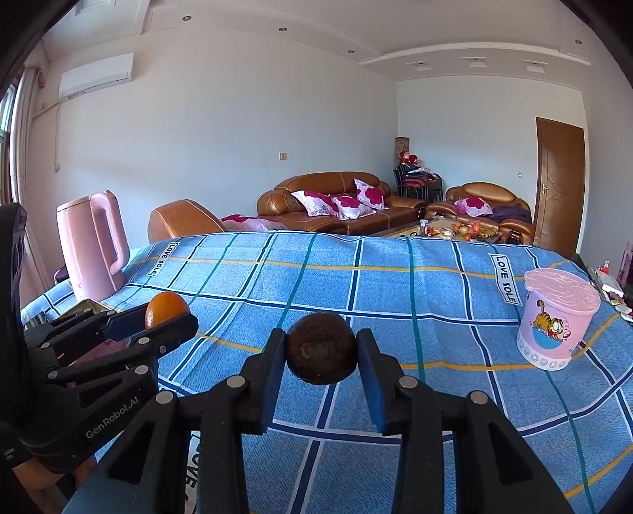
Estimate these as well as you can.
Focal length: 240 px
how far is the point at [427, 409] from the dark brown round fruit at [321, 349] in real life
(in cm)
5.8 centimeters
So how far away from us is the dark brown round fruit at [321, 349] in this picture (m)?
0.109 meters
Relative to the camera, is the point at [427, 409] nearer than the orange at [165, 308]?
yes
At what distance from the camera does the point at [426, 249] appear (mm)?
336 millimeters
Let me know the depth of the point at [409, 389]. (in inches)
2.8 inches
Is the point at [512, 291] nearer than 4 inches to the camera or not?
no
